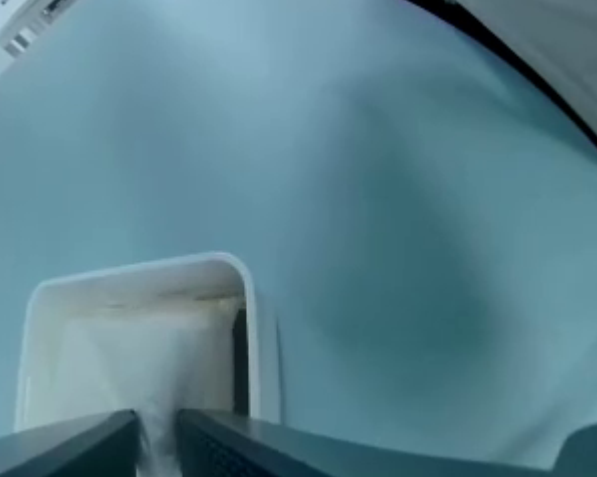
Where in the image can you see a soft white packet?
(151, 351)

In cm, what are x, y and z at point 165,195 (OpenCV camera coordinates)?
(-9.4, -3.3, 20.5)

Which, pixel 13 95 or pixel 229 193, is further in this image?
pixel 13 95

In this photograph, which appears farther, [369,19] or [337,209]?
[369,19]

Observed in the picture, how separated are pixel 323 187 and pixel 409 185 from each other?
4.9cm

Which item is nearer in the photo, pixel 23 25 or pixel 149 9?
pixel 149 9

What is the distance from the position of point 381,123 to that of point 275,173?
7.5 cm

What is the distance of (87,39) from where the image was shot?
0.353 meters

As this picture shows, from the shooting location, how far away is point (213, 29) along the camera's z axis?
276mm

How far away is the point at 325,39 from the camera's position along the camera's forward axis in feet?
0.789

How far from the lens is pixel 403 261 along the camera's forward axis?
0.169 metres

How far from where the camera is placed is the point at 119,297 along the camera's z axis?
0.416ft

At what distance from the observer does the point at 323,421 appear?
0.142 metres

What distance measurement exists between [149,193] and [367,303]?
0.167 meters

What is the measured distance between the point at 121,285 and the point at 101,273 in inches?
0.46

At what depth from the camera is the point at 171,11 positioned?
0.315 meters

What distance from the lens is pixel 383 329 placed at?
0.514ft

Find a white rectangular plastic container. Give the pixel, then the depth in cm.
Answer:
(133, 275), 12.1 cm

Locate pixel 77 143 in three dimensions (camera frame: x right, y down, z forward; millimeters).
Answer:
(-219, -108, 251)
